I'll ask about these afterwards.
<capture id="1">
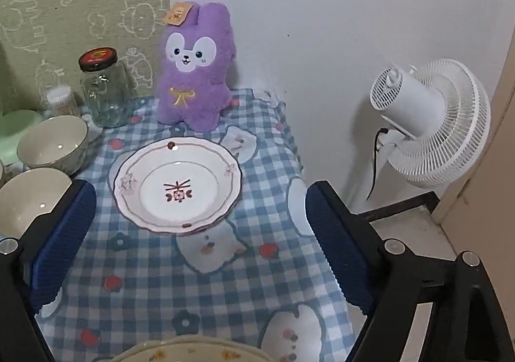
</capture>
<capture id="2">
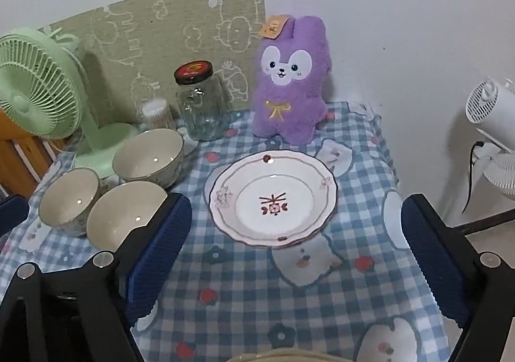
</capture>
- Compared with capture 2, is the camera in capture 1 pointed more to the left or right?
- right
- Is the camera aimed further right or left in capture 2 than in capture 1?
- left
